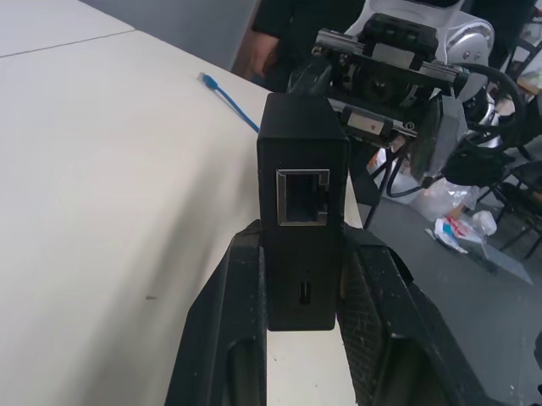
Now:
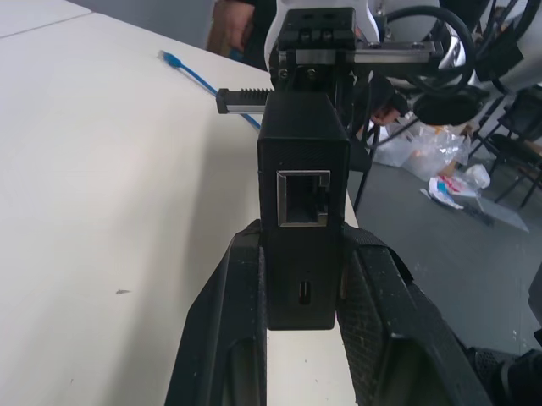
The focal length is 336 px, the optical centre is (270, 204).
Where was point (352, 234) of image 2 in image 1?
on the gripper
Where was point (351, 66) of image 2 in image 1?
moved
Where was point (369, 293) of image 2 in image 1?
on the gripper
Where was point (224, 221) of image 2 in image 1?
hidden
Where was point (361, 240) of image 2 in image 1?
on the gripper
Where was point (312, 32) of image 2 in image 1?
moved
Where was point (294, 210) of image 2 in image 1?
moved
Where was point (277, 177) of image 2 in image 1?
moved
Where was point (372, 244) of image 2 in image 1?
on the gripper
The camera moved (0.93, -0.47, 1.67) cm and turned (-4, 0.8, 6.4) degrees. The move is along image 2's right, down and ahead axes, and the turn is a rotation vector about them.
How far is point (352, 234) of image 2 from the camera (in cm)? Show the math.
Match in image 1: it moves with the camera, so can't triangulate
Depth by eye ≈ 8.5 cm
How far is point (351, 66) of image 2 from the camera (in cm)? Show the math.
Match in image 1: it moved, so can't triangulate
Depth by eye ≈ 14.8 cm
